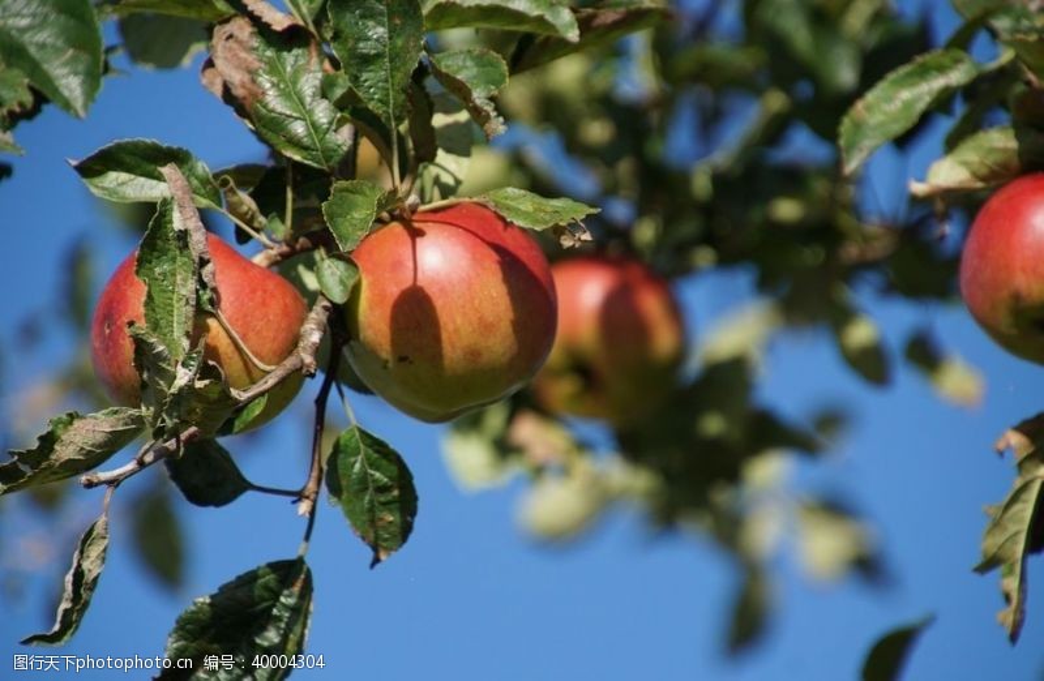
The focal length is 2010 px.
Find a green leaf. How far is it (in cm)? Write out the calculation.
Location: (168, 279)
Opposite edges: (162, 200), (175, 363)
Size in pixels = √((175 - 162)² + (363 - 200)²) = 164 px
Physical size ≈ 5.2 cm
Depth = focal length × physical size / size in pixels = 2010 × 5.2 / 164 = 63.7 cm
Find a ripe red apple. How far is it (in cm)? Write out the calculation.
Location: (449, 311)
Opposite edges: (379, 394), (520, 227)
Size in pixels = √((520 - 379)² + (394 - 227)²) = 219 px
Physical size ≈ 7.6 cm
Depth = focal length × physical size / size in pixels = 2010 × 7.6 / 219 = 69.8 cm
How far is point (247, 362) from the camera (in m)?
0.67
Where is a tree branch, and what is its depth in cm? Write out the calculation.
Location: (141, 461)
Opposite edges: (86, 487), (200, 432)
Size in pixels = √((200 - 86)² + (487 - 432)²) = 127 px
Physical size ≈ 4.0 cm
Depth = focal length × physical size / size in pixels = 2010 × 4.0 / 127 = 63.3 cm
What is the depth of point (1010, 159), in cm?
77.1
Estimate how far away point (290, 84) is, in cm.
69.7
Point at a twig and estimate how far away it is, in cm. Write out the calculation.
Location: (316, 446)
Opposite edges: (300, 553), (332, 334)
Size in pixels = √((332 - 300)² + (553 - 334)²) = 221 px
Physical size ≈ 7.6 cm
Depth = focal length × physical size / size in pixels = 2010 × 7.6 / 221 = 69.1 cm
